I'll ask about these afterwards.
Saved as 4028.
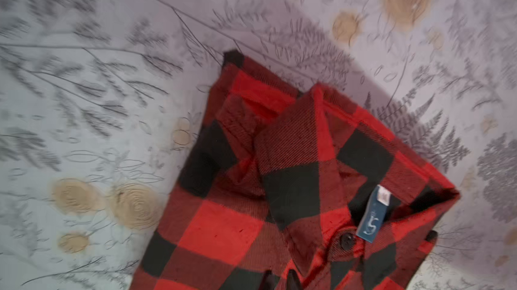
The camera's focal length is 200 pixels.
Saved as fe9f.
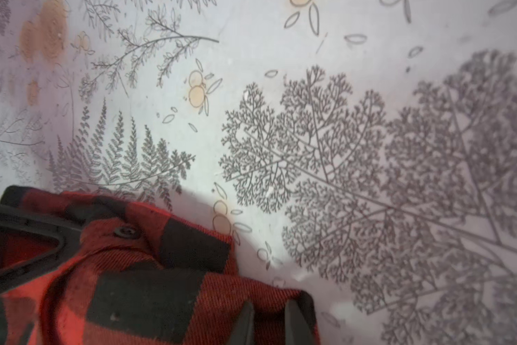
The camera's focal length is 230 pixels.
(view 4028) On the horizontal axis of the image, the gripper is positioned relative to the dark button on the left.
